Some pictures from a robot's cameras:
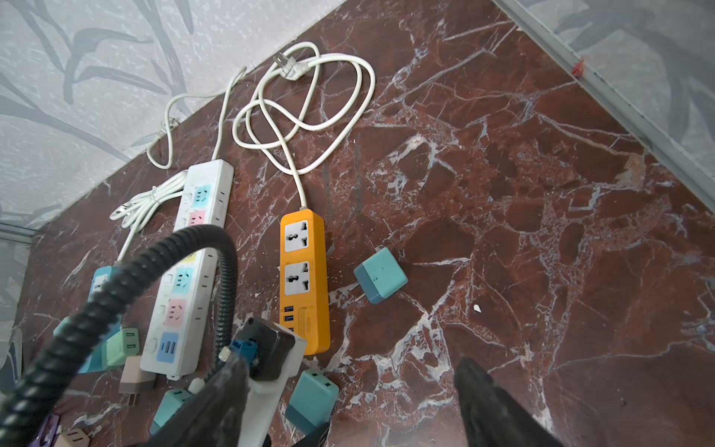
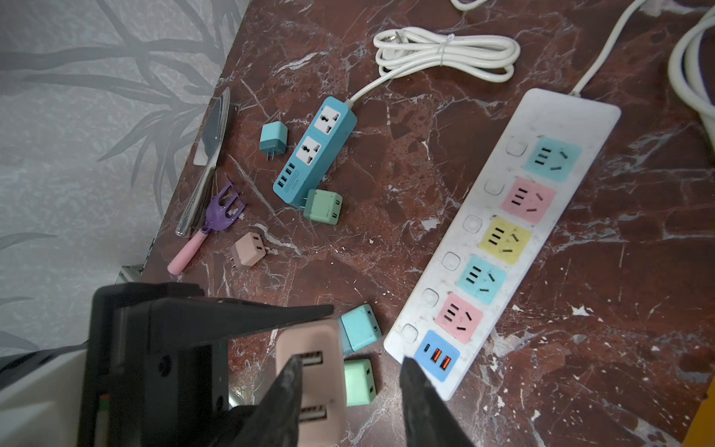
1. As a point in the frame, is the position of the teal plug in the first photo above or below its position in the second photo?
Below
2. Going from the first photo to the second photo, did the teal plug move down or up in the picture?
Up
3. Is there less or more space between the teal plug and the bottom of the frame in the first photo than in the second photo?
Less
